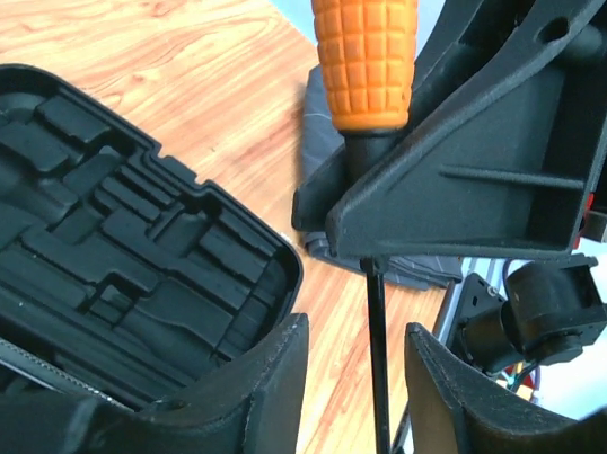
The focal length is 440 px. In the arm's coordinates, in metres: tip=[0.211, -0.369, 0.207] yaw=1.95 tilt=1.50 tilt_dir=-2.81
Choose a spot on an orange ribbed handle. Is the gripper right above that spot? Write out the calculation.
Orange ribbed handle: at (366, 34)
Where the gripper would land: (354, 326)
Error right in the image ≈ -0.044 m, after correcting for the viewing angle (in raw pixels, the point is right of the landing spot)
Error up in the image ≈ 0.030 m
Image right, in the arm's axes = (cos(yaw), sin(yaw)) = (cos(1.95), sin(1.95)) = (-0.370, 0.929)
Image up, in the arm's axes = (-sin(yaw), cos(yaw)) = (-0.929, -0.370)
Move = error right × image right + error up × image up = -0.044 × (-0.370, 0.929) + 0.030 × (-0.929, -0.370) = (-0.012, -0.052) m
New position = tip + move = (0.211, -0.369) + (-0.012, -0.052) = (0.199, -0.421) m
Length of the move = √((-0.012)² + (-0.052)²) = 0.053 m
Lined up (within 0.02 m)? 0.053 ≥ 0.02, so no
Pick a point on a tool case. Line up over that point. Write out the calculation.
Tool case: at (135, 278)
Where the gripper would land: (354, 326)
Error right in the image ≈ -0.067 m
Error up in the image ≈ 0.086 m
Image right, in the arm's axes = (cos(yaw), sin(yaw)) = (cos(1.95), sin(1.95)) = (-0.370, 0.929)
Image up, in the arm's axes = (-sin(yaw), cos(yaw)) = (-0.929, -0.370)
Move = error right × image right + error up × image up = -0.067 × (-0.370, 0.929) + 0.086 × (-0.929, -0.370) = (-0.055, -0.094) m
New position = tip + move = (0.211, -0.369) + (-0.055, -0.094) = (0.156, -0.463) m
Length of the move = √((-0.055)² + (-0.094)²) = 0.109 m
Already lined up (within 0.02 m)? 0.109 ≥ 0.02, so no
